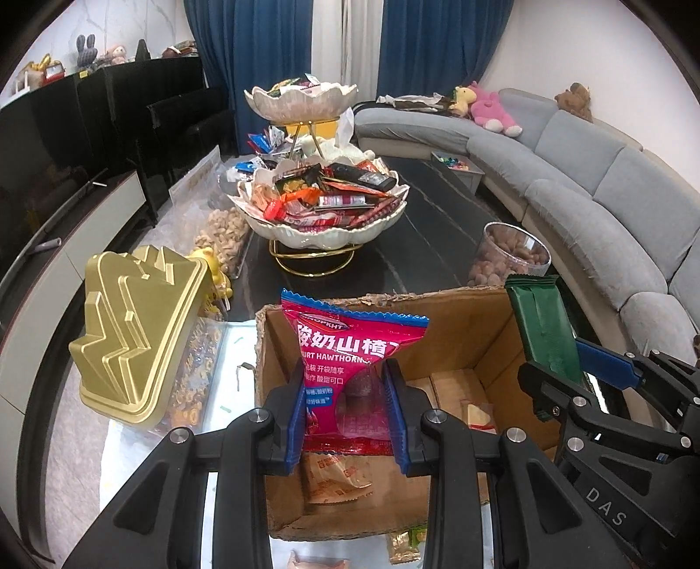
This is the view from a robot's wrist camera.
Which of the two, pixel <421, 250> or pixel <411, 324>, is further from the camera? Probably pixel <421, 250>.
distance from pixel <336, 343> to pixel <191, 379> in inches? Roughly is fine. Best guess: 9 inches.
Pixel <304, 72> — depth in inches? Roughly is fine. Looks like 63 inches.
I want to know how far pixel <175, 179> is from the camera. [inches] Roughly is fine. 60 inches, roughly.
Between pixel <411, 324> and pixel <175, 179>, what's the distance in inches? Roughly is fine. Roughly 83 inches in a straight line.
What's the distance between pixel <304, 72> and pixel <394, 419> in inches? Roughly is fine. ~96 inches
